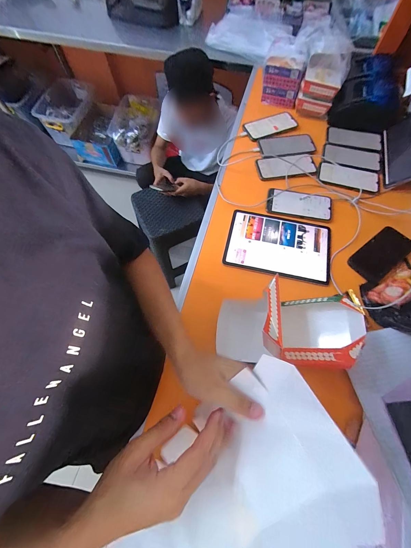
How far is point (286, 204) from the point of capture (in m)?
0.597

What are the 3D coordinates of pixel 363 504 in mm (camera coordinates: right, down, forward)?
(128, 185, 183)

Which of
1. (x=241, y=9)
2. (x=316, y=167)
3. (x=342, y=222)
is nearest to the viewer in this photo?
(x=342, y=222)

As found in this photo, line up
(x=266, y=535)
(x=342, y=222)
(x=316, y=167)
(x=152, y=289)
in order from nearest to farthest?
1. (x=266, y=535)
2. (x=152, y=289)
3. (x=342, y=222)
4. (x=316, y=167)

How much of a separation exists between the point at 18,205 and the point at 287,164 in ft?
2.154

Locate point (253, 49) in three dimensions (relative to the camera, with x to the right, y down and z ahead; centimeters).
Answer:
(18.1, -83.1, 83.1)

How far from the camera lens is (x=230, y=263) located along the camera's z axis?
549 mm

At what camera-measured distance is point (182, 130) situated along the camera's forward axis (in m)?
1.042

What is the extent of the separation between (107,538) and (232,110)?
126.2cm

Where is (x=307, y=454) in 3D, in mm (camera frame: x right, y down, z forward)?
(102, 177, 226)

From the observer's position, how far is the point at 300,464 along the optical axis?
23.0 centimetres

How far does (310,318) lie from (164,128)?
1.083m

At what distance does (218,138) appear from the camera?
3.313 ft

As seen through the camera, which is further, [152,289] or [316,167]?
[316,167]

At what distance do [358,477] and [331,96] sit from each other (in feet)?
2.895

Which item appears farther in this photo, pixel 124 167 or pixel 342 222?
pixel 124 167

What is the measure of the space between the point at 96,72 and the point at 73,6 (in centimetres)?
62.5

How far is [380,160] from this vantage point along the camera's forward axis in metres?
0.630

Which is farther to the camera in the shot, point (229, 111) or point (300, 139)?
point (229, 111)

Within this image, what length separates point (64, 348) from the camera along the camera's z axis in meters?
0.198

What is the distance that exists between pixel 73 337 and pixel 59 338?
13mm

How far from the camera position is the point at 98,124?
60.52 inches

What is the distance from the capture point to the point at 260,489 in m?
0.254
